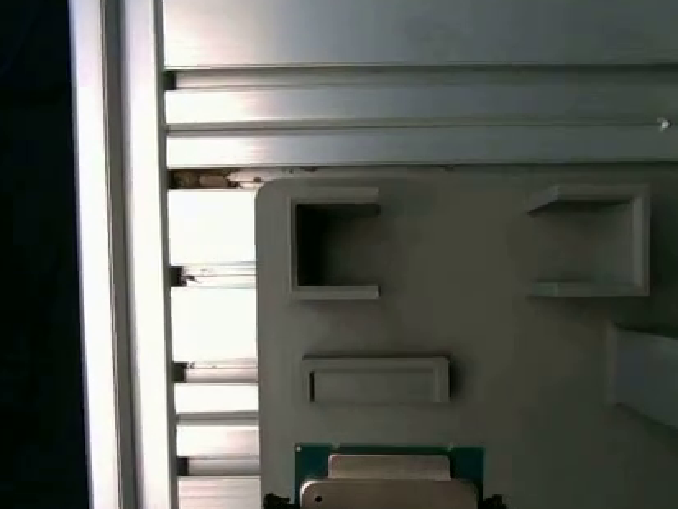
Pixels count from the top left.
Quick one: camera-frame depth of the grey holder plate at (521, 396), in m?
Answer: About 0.257 m.
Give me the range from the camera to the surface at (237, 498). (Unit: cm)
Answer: About 26.4 cm.
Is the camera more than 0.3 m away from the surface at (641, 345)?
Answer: No.
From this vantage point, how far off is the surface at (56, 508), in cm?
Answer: About 108.2 cm.
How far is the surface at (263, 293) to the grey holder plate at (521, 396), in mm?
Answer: About 112 mm.
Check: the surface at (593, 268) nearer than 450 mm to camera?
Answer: Yes.
